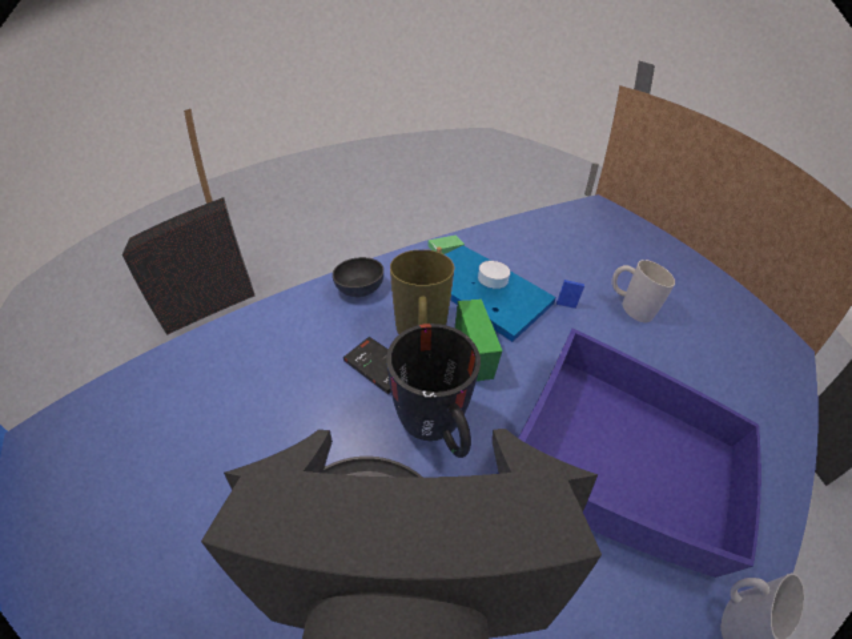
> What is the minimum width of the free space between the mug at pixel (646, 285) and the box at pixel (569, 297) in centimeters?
8.4
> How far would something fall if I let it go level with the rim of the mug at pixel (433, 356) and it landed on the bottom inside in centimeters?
10.6
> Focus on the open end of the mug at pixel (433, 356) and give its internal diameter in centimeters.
7.9
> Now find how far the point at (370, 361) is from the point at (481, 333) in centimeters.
14.7
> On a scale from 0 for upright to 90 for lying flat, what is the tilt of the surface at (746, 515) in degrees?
0
